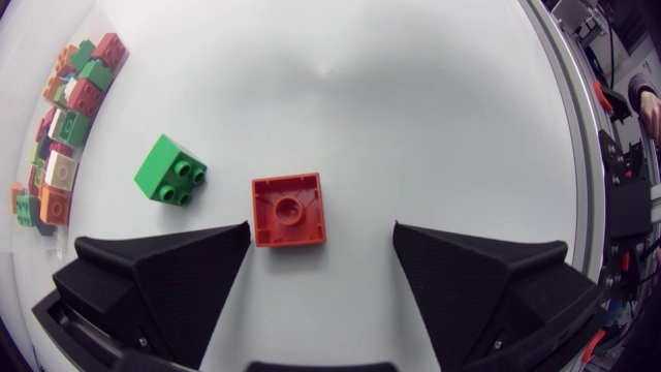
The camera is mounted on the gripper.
1. Note to self: check how much farther the spot at (174, 79) is from the camera than the green brick at (169, 169). (in mm) Leave out the unit.
50
2. Quick one: depth of the red brick at (289, 210), in mm? Leave out the unit.
113
3. quick check: the spot at (493, 69) or the spot at (521, 166) closer to cam?
spot at (521, 166)
4. What's the range from the camera to the spot at (448, 224), in mm? Leave out the unit.
119
5. distance camera the spot at (454, 177)
(in mm) Leave out the unit.
126
